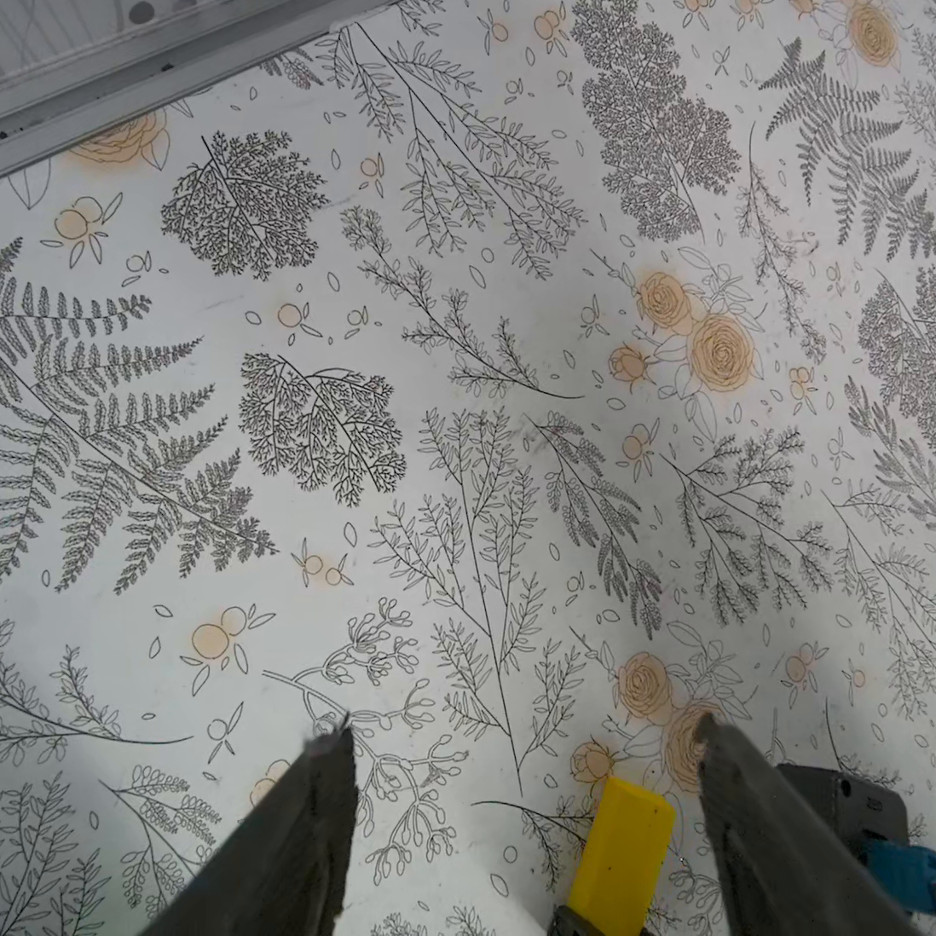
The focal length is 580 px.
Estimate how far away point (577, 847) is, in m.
0.252
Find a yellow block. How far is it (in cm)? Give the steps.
Location: (630, 834)
Edge pixels: (585, 849), (659, 871)
Size in the image = √((659 - 585)² + (871 - 849)²) = 77 px
Actual size ≈ 3.1 cm
Distance = focal length × actual size / size in the image = 580 × 3.1 / 77 = 23.4 cm
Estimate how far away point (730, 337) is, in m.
0.308
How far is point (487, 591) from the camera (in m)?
0.253
